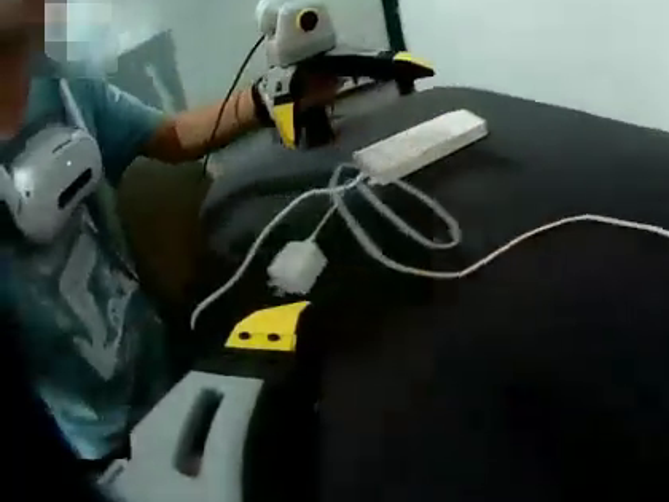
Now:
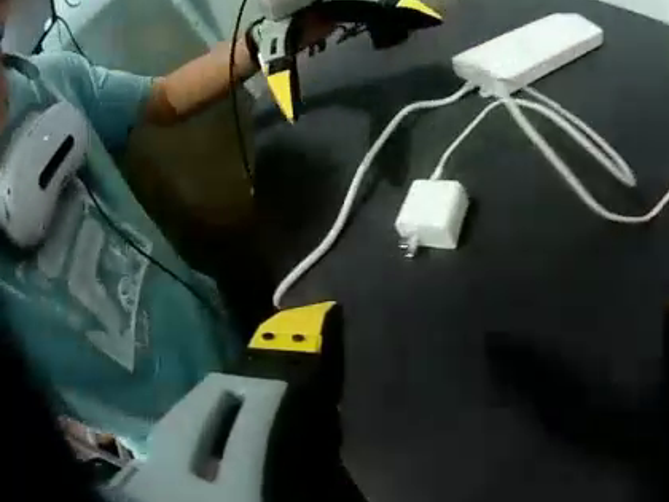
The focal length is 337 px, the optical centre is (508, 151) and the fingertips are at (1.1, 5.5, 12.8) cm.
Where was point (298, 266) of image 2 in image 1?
[207, 299]
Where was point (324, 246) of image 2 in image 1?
[227, 285]
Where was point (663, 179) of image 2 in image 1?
[493, 242]
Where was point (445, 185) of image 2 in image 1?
[308, 246]
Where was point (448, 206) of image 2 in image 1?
[306, 261]
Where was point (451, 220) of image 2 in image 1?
[308, 272]
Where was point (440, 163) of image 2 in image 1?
[314, 232]
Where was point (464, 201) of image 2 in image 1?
[321, 259]
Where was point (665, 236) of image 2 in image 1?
[476, 289]
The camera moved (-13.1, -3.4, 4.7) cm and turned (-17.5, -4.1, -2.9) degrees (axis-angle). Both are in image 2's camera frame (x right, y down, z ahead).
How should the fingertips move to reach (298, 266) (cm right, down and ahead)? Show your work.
Same point in image 1: (207, 299)
Lens distortion: too large to triangulate
Depth ≈ 23.2 cm
Right of the camera ≈ -17.7 cm
Down from the camera ≈ 9.7 cm
From the fingertips = (right, down, depth) − fingertips = (-17.7, 9.7, 23.2) − (1.1, 5.5, 12.8) = (-18.8, 4.2, 10.4) cm
Between the fingers? no
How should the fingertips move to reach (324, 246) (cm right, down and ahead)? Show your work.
Same point in image 1: (227, 285)
Lens distortion: too large to triangulate
Depth ≈ 24.7 cm
Right of the camera ≈ -15.7 cm
Down from the camera ≈ 8.0 cm
From the fingertips = (right, down, depth) − fingertips = (-15.7, 8.0, 24.7) − (1.1, 5.5, 12.8) = (-16.8, 2.5, 11.9) cm
Between the fingers? no
